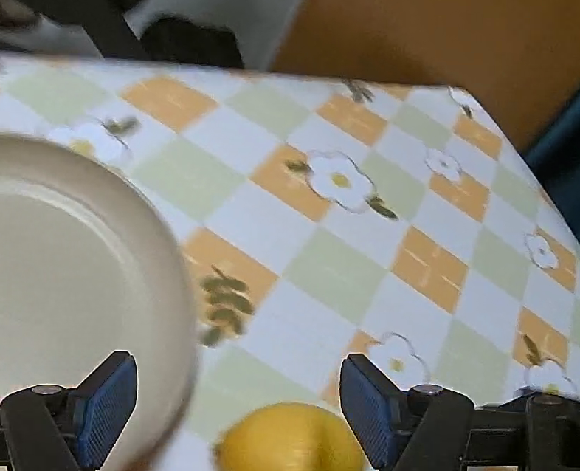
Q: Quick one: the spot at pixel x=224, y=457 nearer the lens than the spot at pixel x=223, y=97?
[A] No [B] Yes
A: [B]
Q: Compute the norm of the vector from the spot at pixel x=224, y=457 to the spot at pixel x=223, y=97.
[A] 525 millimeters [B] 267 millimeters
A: [B]
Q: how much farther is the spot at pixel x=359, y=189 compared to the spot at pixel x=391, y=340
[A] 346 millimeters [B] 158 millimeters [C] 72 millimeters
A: [C]
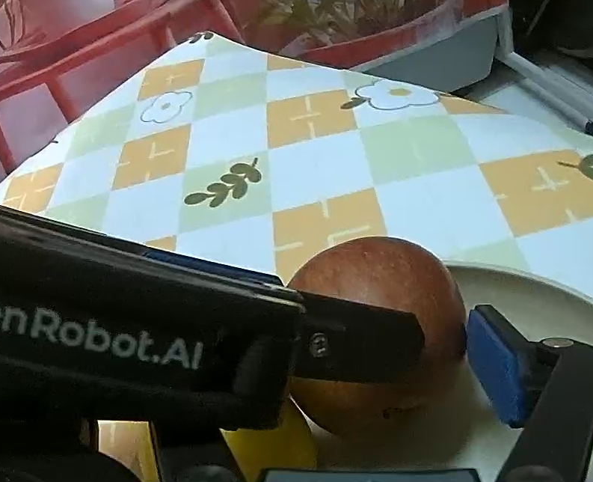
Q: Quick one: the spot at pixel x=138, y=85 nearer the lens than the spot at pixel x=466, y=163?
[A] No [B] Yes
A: [A]
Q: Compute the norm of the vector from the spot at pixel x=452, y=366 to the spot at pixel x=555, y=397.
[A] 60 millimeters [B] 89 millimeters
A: [A]
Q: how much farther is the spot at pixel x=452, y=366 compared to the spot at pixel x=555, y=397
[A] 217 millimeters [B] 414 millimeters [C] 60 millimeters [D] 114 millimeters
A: [C]
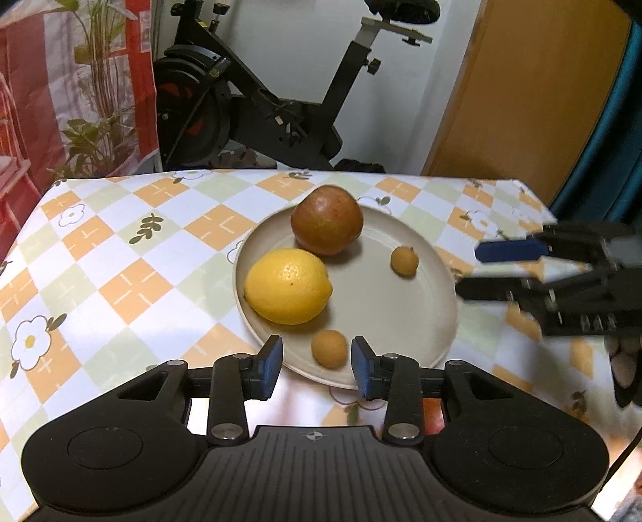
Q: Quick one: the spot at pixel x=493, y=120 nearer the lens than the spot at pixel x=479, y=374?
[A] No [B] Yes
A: [A]
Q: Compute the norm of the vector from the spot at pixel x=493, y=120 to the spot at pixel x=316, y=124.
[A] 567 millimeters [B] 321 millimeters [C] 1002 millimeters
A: [A]
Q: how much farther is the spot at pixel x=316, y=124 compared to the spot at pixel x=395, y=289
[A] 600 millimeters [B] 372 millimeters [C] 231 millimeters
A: [A]
